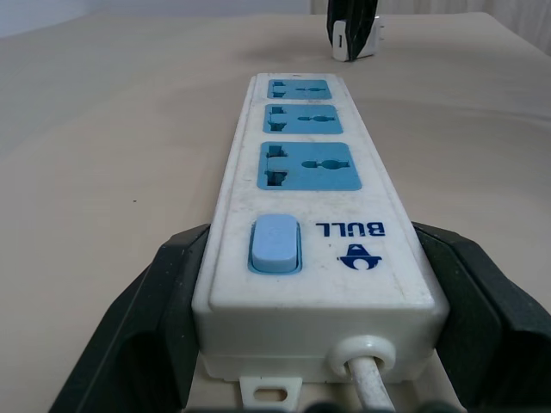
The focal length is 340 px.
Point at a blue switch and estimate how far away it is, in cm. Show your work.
Position in the image: (275, 244)
Endpoints: (250, 244), (300, 244)
Apparent size = 300 − 250 = 50 px
True size ≈ 1.2 cm
Distance from the camera = focal length × true size ÷ apparent size = 340 × 1.2 ÷ 50 = 8.2 cm
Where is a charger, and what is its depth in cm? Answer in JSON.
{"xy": [340, 41], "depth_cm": 33.7}
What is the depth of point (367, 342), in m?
0.07
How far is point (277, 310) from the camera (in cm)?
7.1
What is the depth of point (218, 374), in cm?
8.7
